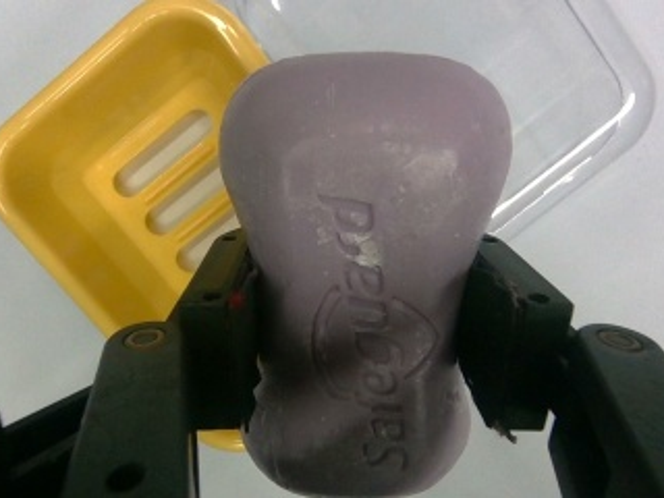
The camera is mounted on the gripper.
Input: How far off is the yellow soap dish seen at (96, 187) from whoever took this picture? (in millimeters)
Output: 152 millimeters
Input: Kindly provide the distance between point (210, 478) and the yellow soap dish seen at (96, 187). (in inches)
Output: 5.0 inches
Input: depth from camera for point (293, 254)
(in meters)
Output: 0.073 meters
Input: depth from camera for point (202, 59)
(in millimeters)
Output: 141 millimeters
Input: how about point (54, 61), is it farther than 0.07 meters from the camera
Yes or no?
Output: yes
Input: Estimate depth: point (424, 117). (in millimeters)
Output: 70 millimeters
